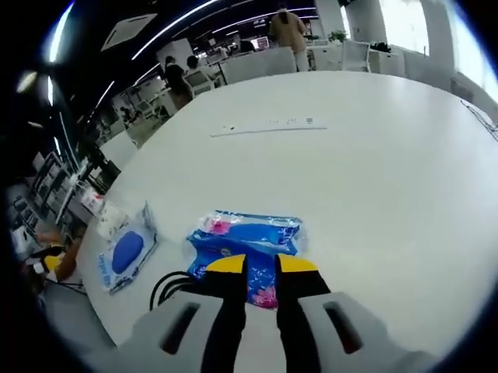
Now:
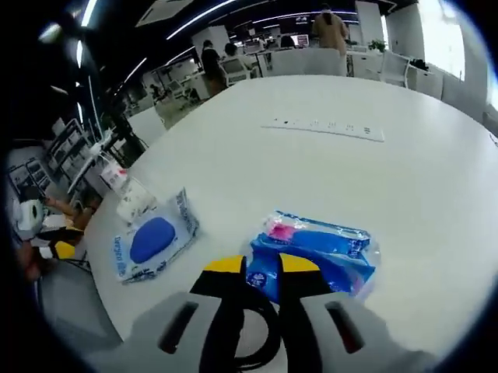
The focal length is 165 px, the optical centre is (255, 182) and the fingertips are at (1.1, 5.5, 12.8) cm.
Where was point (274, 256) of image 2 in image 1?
[212, 250]
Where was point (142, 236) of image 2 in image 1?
[119, 250]
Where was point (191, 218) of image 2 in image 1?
[152, 227]
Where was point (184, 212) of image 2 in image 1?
[146, 223]
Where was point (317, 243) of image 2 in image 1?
[249, 234]
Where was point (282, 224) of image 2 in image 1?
[221, 221]
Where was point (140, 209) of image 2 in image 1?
[116, 227]
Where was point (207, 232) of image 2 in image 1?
[165, 236]
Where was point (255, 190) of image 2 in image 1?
[205, 195]
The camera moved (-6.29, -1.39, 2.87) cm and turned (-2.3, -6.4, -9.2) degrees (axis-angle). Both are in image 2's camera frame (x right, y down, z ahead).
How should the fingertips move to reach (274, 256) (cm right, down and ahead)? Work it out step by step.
Same point in image 1: (212, 250)
Lens distortion: too large to triangulate
Estimated depth ≈ 16.0 cm
Right of the camera ≈ 1.9 cm
Down from the camera ≈ 7.9 cm
Offset = (right, down, depth) − fingertips = (1.9, 7.9, 16.0) − (1.1, 5.5, 12.8) = (0.8, 2.4, 3.2) cm
Between the fingers? no
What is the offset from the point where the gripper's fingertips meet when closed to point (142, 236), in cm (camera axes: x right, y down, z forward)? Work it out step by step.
Same point in image 1: (119, 250)
Lens distortion: too large to triangulate
Estimated depth ≈ 23.5 cm
Right of the camera ≈ -20.6 cm
Down from the camera ≈ 9.9 cm
Offset = (right, down, depth) − fingertips = (-20.6, 9.9, 23.5) − (1.1, 5.5, 12.8) = (-21.7, 4.4, 10.7) cm
Between the fingers? no
